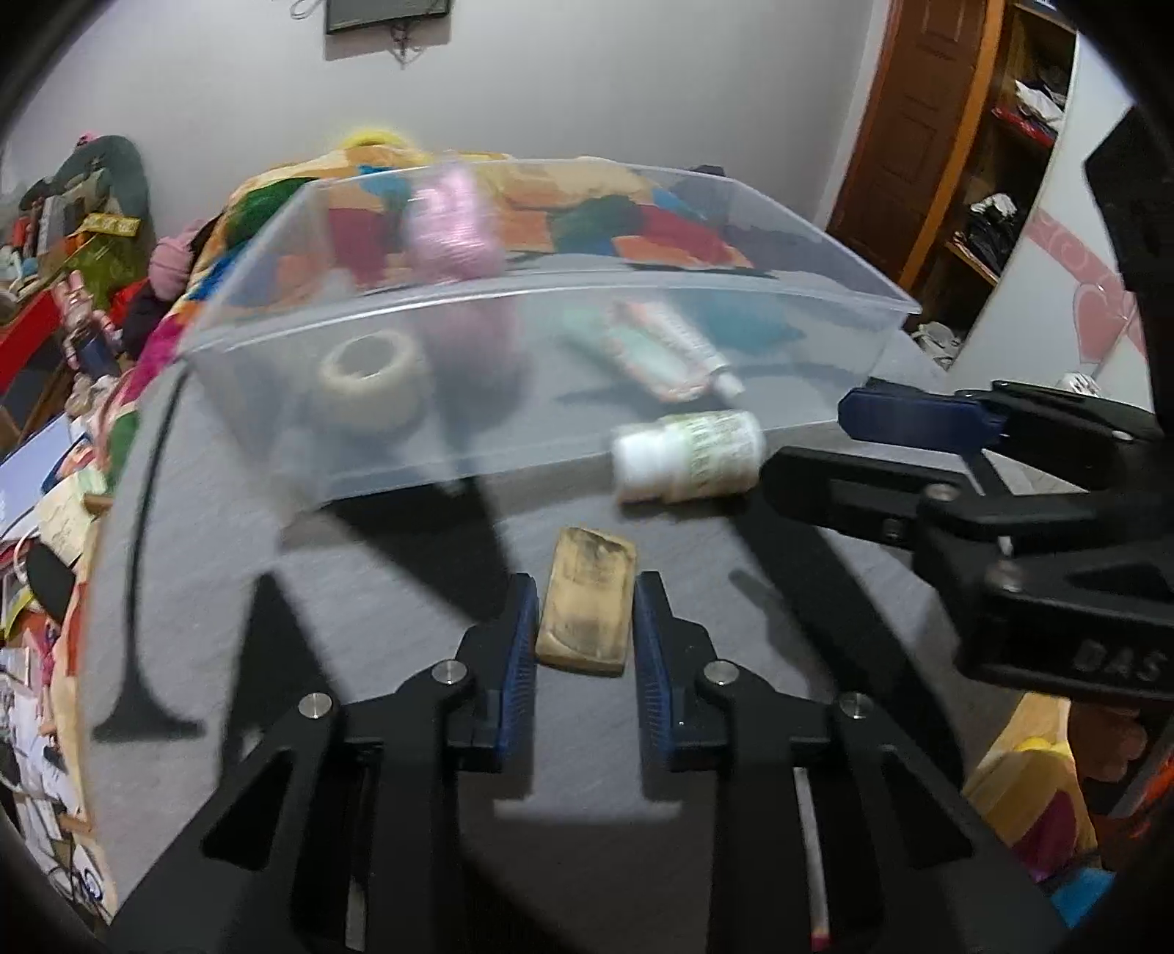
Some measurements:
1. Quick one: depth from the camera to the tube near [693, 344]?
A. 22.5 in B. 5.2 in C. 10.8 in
B. 5.2 in
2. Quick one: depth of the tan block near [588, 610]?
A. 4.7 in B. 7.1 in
A. 4.7 in
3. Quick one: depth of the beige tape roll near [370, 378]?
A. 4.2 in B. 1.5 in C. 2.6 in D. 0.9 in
A. 4.2 in
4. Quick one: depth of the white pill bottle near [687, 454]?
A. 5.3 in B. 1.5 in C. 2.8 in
A. 5.3 in
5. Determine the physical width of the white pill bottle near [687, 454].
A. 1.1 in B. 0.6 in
A. 1.1 in
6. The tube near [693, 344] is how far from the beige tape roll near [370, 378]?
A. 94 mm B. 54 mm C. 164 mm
A. 94 mm
